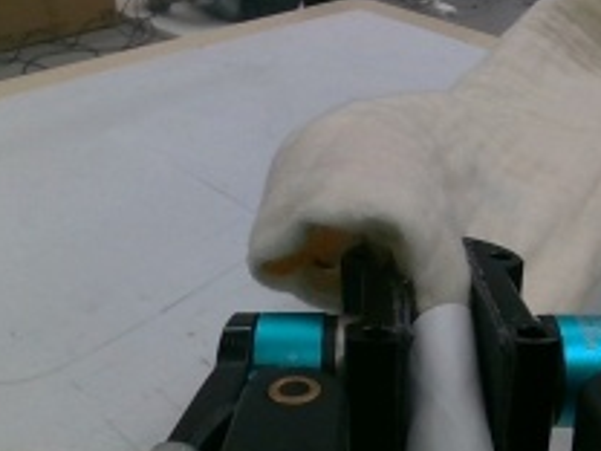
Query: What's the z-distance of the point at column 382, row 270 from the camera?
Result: 9.3 centimeters
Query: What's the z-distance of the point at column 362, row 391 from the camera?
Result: 7.7 centimeters
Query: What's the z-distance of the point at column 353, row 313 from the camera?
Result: 8.8 centimeters
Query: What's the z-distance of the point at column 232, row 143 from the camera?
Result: 37.9 centimeters
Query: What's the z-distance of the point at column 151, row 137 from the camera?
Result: 38.1 centimeters
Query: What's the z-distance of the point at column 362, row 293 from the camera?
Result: 8.9 centimeters
